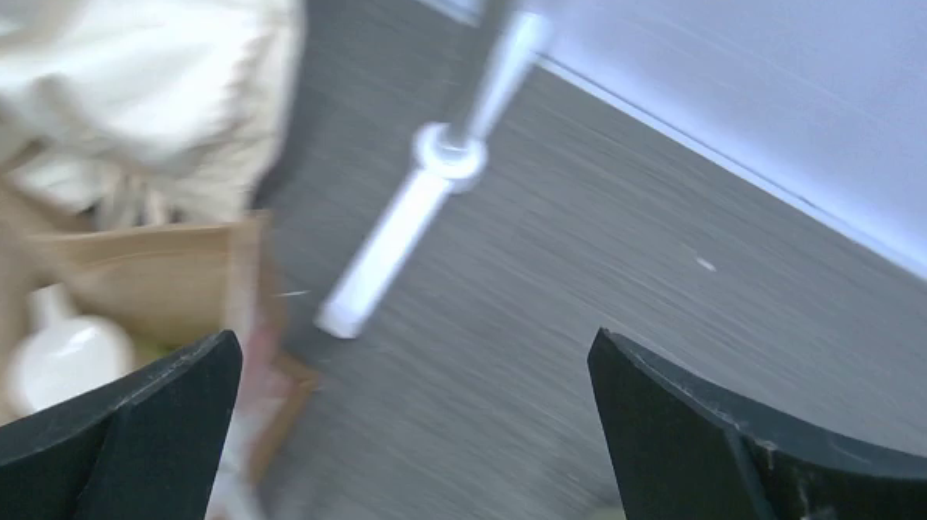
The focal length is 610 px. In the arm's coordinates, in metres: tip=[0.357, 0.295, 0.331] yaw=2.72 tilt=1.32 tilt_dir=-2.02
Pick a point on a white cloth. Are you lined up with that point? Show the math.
White cloth: at (117, 31)
Where the gripper would land if it went straight down: (369, 488)
Offset right in the picture ≈ -0.175 m
Offset up in the picture ≈ 0.256 m
Picture right, in the arm's axes = (cos(yaw), sin(yaw)) = (cos(2.72), sin(2.72)) = (-0.912, 0.409)
Picture up, in the arm's axes = (-sin(yaw), cos(yaw)) = (-0.409, -0.912)
Move = offset right × picture right + offset up × picture up = -0.175 × (-0.912, 0.409) + 0.256 × (-0.409, -0.912) = (0.055, -0.305) m
Goal = tip + move = (0.357, 0.295) + (0.055, -0.305) = (0.412, -0.010) m
Distance to move = √(0.055² + (-0.305)²) = 0.310 m
Lined up (within 0.02 m)? 0.310 ≥ 0.02, so no
